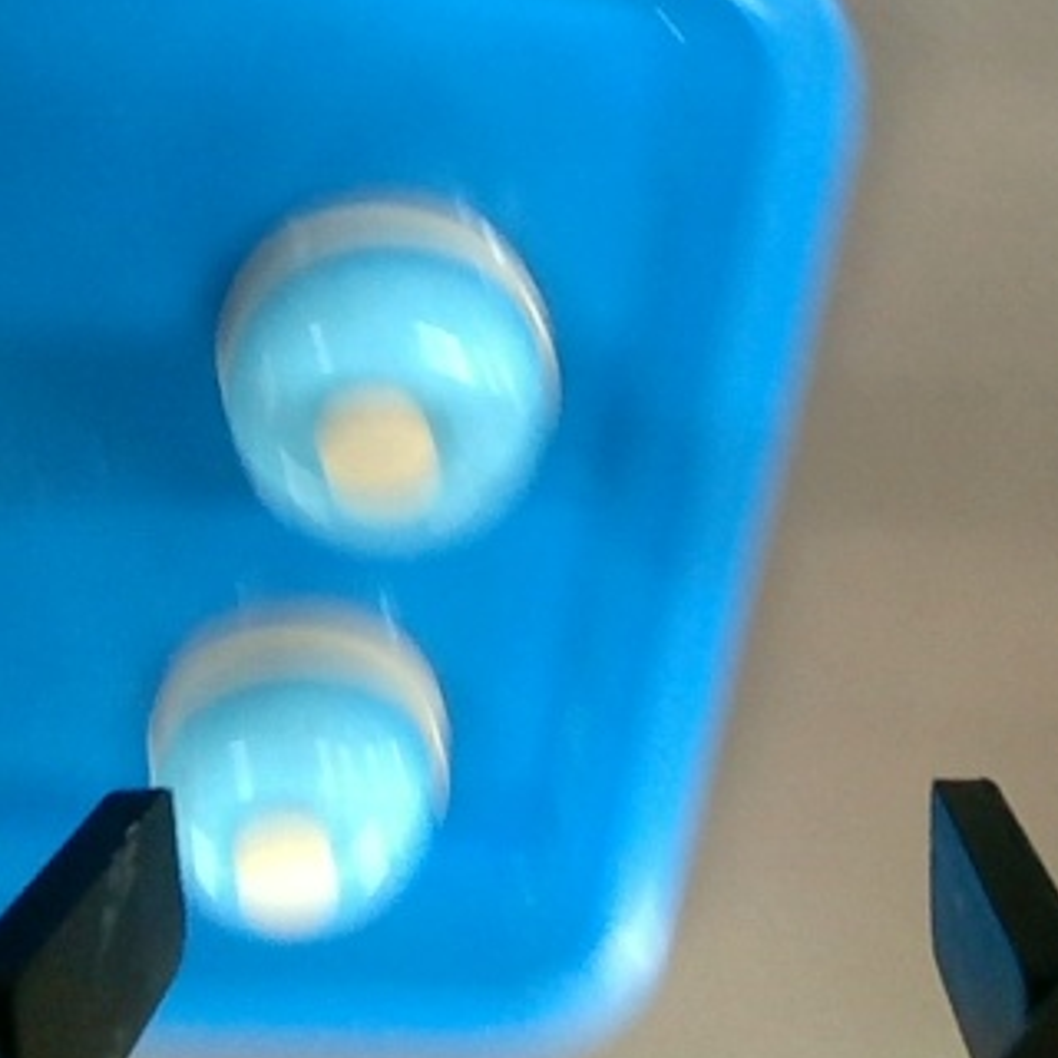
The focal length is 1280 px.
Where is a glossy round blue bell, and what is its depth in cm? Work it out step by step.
Pixel: (295, 742)
Edges: (276, 608), (331, 934)
Size in the image = √((331 - 276)² + (934 - 608)²) = 331 px
True size ≈ 6.7 cm
Distance = focal length × true size / size in the image = 1280 × 6.7 / 331 = 25.9 cm
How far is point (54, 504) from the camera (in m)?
0.267
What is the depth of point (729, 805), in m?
0.320
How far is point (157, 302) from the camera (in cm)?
25.2
